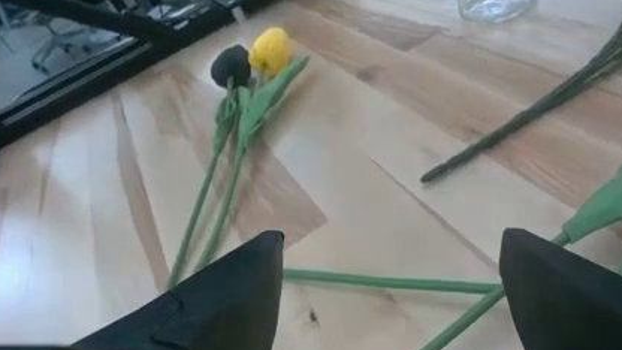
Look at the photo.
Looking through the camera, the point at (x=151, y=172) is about 0.384 m away.
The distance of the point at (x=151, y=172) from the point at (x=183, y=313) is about 0.333 m.
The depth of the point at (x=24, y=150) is 0.529 m.
